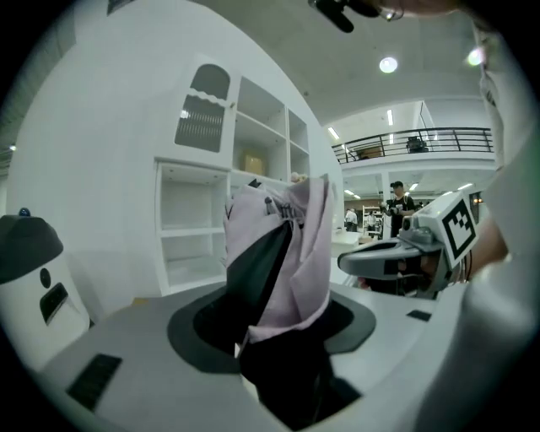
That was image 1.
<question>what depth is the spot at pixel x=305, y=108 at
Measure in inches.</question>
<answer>55.5</answer>
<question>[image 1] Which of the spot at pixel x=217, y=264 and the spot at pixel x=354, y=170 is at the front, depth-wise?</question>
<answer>spot at pixel x=217, y=264</answer>
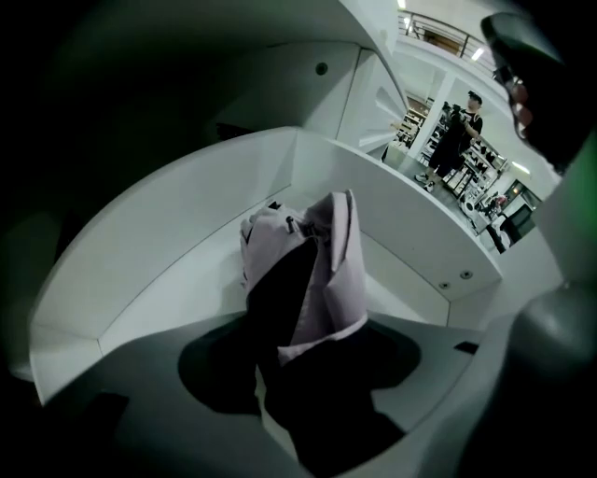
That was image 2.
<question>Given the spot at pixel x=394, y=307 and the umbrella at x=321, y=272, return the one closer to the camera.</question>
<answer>umbrella at x=321, y=272</answer>
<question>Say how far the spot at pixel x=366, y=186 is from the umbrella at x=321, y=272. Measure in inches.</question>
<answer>4.7</answer>
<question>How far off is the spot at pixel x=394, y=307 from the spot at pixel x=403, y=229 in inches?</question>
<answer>3.5</answer>
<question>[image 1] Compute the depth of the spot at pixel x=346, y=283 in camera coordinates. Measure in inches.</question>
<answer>21.5</answer>
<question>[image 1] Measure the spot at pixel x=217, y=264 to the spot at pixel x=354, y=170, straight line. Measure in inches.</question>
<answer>174.0</answer>
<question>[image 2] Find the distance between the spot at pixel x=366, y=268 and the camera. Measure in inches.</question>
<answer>5.9</answer>
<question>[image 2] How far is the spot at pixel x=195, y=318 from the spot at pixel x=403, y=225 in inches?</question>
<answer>9.0</answer>
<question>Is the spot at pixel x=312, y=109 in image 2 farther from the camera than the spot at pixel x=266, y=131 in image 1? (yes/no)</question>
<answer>no</answer>
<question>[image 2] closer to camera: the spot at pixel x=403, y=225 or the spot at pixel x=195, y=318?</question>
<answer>spot at pixel x=195, y=318</answer>
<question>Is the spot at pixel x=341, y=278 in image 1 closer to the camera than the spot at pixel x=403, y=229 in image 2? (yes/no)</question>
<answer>no</answer>
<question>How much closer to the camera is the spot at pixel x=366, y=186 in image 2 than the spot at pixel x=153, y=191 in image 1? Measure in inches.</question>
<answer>7.1</answer>
